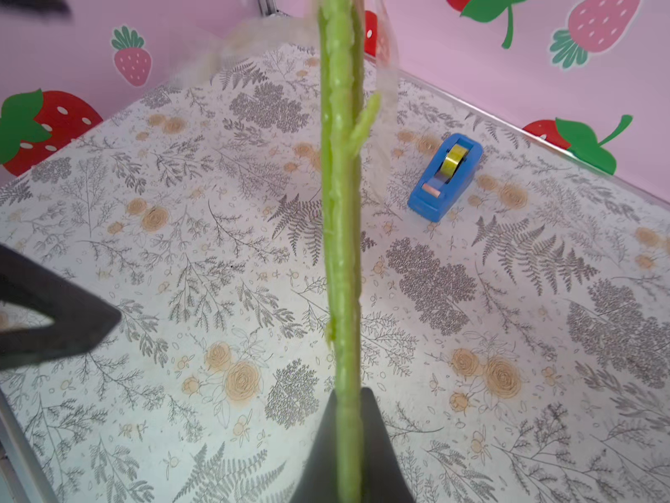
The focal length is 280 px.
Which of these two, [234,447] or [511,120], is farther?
[511,120]

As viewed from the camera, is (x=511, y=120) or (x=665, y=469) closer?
(x=665, y=469)

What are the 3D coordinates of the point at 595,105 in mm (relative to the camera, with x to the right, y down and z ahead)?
(382, -199, 386)

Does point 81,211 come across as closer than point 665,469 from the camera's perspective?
No

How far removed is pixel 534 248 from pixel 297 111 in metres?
0.435

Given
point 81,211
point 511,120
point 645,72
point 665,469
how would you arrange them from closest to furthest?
point 665,469 → point 645,72 → point 81,211 → point 511,120

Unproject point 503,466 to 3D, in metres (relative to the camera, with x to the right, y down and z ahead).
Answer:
(0.169, 0.200, 0.273)

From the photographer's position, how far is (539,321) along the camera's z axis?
1.071 feet

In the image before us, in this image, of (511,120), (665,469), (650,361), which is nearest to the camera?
(665,469)

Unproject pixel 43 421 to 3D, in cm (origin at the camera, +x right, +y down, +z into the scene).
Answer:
(-31.3, 17.2, 32.8)

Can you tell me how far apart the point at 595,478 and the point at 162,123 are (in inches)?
29.43

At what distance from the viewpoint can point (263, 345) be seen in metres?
0.342

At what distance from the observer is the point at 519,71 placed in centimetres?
42.5

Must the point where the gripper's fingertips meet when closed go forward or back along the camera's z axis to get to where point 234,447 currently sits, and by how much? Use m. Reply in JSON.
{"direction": "forward", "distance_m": 0.206}

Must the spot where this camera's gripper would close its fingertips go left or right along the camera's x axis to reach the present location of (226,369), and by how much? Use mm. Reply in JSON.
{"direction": "left", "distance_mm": 130}

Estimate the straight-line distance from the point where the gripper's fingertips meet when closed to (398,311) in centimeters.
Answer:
26.2

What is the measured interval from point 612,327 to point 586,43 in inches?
13.61

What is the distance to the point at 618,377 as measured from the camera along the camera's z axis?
0.966ft

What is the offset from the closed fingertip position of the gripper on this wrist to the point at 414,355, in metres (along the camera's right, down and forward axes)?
(0.086, 0.063, 0.228)

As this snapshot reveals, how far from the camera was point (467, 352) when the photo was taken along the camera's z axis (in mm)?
320

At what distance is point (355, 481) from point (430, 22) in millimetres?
604

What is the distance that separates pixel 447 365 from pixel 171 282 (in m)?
0.360

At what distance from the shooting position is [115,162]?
48.6 centimetres

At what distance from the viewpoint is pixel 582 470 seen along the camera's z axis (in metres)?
0.266

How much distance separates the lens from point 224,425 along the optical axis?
31.1 cm

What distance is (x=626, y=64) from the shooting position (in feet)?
1.106

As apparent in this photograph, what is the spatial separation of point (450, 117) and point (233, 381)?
0.500 meters
